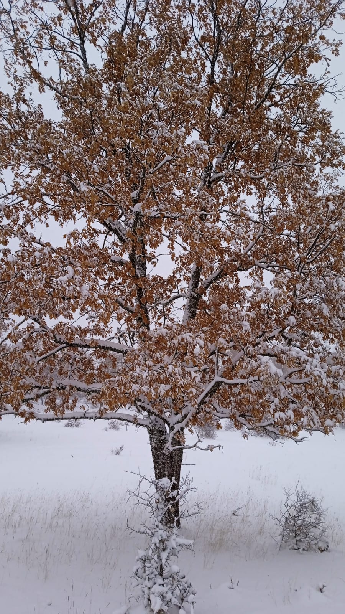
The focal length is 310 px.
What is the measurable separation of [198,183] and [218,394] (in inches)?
152

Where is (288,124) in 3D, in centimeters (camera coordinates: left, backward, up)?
(-236, -621, 370)

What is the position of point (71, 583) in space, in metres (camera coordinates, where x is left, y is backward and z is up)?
(1.41, -4.26, -3.86)

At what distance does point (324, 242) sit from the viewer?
4.68 metres

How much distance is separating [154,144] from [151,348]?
2.88 meters

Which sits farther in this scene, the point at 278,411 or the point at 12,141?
the point at 12,141

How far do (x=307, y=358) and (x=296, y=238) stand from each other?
2051 mm

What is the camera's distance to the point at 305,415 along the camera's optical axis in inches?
168

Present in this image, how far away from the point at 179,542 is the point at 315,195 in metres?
5.27

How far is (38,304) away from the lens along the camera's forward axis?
14.7 feet

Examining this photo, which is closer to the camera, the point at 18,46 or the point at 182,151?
the point at 182,151

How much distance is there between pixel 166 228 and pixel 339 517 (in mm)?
9324

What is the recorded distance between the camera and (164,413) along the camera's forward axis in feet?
18.5

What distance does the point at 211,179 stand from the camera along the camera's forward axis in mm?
6199

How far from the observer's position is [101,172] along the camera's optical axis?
4.53 metres

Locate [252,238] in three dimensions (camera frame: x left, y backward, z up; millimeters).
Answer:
(-1182, -4543, 1023)

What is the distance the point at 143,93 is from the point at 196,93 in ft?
2.88

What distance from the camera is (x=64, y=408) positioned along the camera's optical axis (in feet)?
20.1

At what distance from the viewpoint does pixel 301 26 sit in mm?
5648

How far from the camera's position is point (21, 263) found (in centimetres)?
418

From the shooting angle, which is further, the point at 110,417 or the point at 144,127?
the point at 110,417
